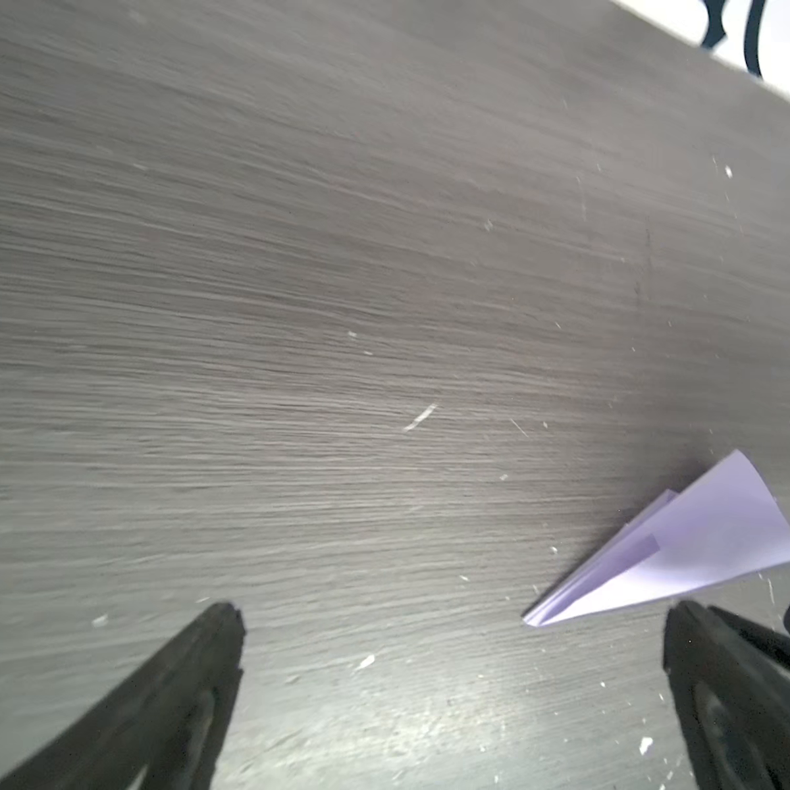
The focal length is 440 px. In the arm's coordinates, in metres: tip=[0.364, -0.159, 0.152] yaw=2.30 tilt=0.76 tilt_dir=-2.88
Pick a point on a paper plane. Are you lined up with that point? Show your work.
Paper plane: pixel (684, 547)
Spot straight below the gripper: (330, 543)
Error right in the image ≈ 0.245 m
Error up in the image ≈ -0.016 m
Image right, in the arm's axes = (cos(yaw), sin(yaw)) = (cos(2.30), sin(2.30)) = (-0.666, 0.746)
Image up, in the arm's axes = (-sin(yaw), cos(yaw)) = (-0.746, -0.666)
Move = error right · image right + error up · image up = 0.245 · (-0.666, 0.746) + (-0.016) · (-0.746, -0.666) = (-0.151, 0.193) m
Target = tip + move = (0.364, -0.159) + (-0.151, 0.193) = (0.213, 0.034) m
Length of the move = √((-0.151)² + 0.193²) = 0.245 m
Lined up (within 0.02 m)? 0.245 ≥ 0.02, so no
